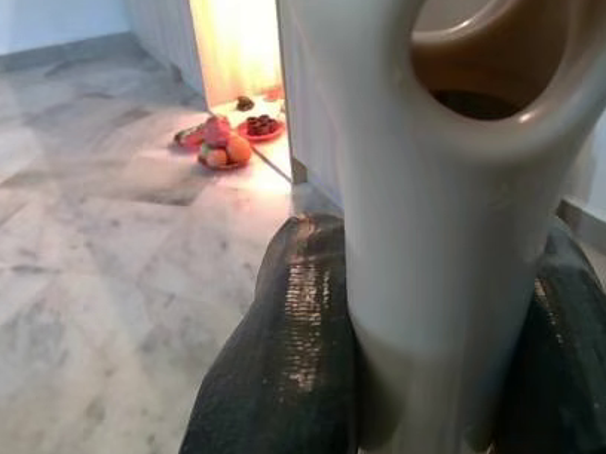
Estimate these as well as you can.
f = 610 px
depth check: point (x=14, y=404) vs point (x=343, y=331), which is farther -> Between point (x=343, y=331) and point (x=14, y=404), the one that lies farther from the camera is point (x=14, y=404).
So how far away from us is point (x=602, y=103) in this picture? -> Point (x=602, y=103) is at a depth of 5.5 cm.
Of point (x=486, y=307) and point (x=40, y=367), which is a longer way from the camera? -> Out of point (x=486, y=307) and point (x=40, y=367), the one further from the camera is point (x=40, y=367).
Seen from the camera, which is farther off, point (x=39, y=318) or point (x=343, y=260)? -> Of point (x=39, y=318) and point (x=343, y=260), the one sitting further away is point (x=39, y=318).
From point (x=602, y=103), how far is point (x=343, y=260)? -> The straight-line distance between point (x=602, y=103) and point (x=343, y=260) is 3.4 cm.
